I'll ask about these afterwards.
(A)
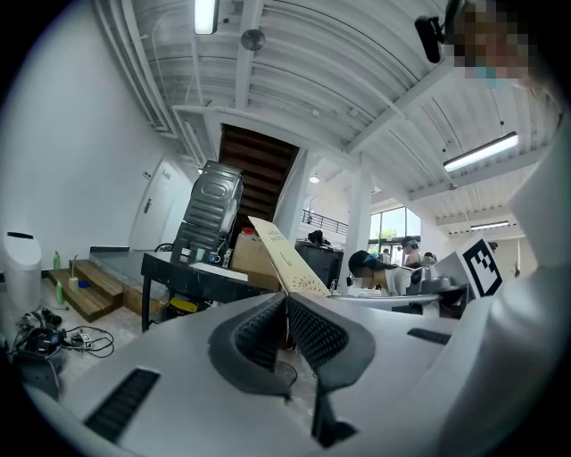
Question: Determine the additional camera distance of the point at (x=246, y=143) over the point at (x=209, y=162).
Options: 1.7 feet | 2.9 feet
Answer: 1.7 feet

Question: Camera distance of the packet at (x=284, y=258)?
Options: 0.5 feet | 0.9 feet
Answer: 0.5 feet

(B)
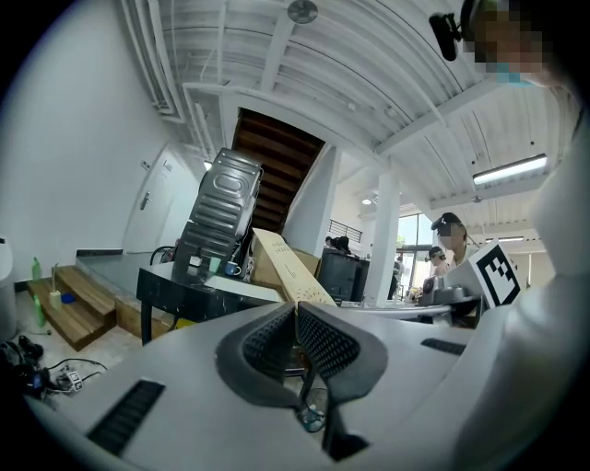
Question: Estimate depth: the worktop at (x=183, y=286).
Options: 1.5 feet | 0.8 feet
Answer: 1.5 feet

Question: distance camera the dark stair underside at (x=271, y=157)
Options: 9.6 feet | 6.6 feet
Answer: 6.6 feet

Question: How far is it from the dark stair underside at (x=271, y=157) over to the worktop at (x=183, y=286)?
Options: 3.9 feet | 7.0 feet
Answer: 7.0 feet

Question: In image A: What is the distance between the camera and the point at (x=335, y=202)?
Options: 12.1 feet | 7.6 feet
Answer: 12.1 feet

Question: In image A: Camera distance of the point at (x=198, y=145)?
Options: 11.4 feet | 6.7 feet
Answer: 6.7 feet

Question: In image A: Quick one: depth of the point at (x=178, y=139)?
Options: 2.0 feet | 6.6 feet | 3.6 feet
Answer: 6.6 feet

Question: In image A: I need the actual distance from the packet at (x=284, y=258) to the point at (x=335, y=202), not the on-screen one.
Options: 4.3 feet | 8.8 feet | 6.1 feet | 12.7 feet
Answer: 12.7 feet

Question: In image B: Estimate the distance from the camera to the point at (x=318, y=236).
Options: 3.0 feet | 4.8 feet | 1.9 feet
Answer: 4.8 feet

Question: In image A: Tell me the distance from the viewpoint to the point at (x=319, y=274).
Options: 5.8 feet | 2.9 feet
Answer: 5.8 feet

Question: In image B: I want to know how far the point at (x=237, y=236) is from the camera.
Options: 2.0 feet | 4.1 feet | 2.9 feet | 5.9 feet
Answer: 4.1 feet

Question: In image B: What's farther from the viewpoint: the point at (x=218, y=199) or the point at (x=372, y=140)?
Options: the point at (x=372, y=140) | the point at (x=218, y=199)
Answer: the point at (x=372, y=140)

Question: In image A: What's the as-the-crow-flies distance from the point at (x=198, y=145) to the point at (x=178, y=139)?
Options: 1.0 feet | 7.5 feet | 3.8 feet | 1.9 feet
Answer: 1.9 feet

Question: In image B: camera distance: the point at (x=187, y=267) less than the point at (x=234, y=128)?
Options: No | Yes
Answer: Yes

